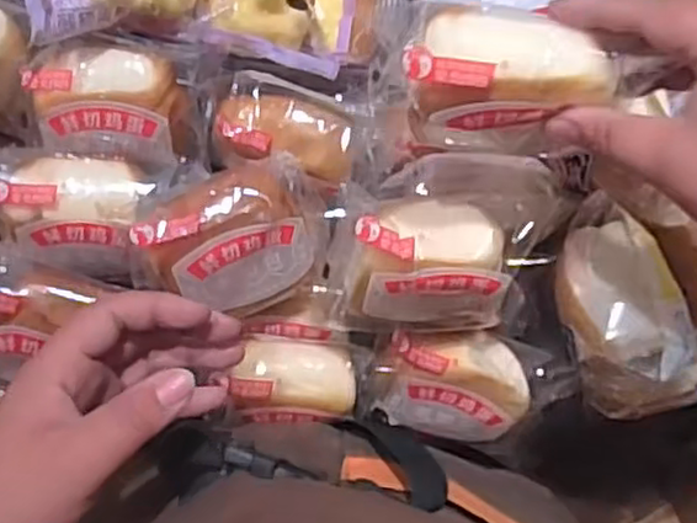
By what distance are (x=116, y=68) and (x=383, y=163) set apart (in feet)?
0.581

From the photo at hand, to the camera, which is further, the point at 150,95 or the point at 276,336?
the point at 276,336

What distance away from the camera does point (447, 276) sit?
0.445 meters

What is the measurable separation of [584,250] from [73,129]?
30.8cm

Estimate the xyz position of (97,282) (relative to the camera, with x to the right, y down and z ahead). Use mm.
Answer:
(-151, 12, 492)

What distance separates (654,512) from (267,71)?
25.97 inches

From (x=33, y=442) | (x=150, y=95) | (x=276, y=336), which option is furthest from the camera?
(x=276, y=336)

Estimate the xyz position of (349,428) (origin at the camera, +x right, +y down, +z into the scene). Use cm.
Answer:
(-0.1, 9.7, 49.6)

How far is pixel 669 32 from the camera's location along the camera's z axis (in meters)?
0.332

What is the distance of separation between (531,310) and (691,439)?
1.715ft

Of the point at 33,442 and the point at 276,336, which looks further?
the point at 276,336

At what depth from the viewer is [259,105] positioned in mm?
493

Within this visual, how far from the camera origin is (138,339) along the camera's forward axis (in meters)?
0.397

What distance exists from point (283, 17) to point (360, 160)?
103 millimetres

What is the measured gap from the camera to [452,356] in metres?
0.514

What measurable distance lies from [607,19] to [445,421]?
0.283m

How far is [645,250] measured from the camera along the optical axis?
484 mm

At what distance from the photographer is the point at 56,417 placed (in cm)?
34.4

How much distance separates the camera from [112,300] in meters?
0.376

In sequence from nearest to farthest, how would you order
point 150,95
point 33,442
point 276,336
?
point 33,442
point 150,95
point 276,336

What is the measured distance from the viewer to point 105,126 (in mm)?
471

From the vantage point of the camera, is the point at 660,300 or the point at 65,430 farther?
the point at 660,300

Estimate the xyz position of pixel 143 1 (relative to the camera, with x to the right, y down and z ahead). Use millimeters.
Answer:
(-121, -153, 471)
